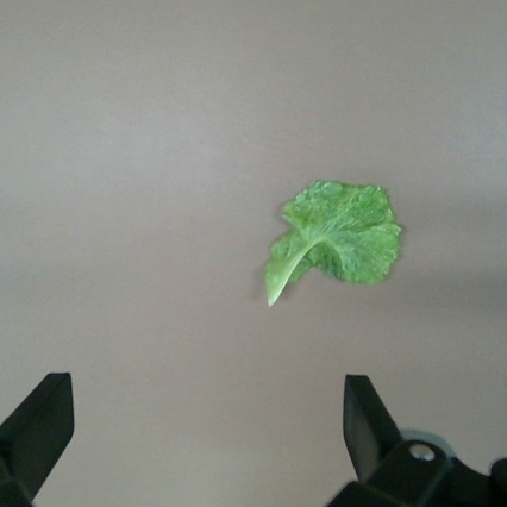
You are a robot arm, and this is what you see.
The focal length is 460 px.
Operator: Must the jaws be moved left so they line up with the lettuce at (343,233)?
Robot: no
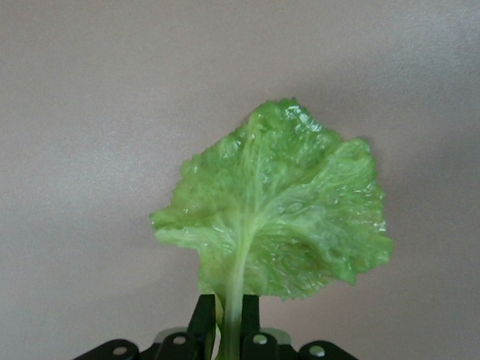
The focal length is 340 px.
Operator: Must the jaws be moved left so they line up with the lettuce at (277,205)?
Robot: no
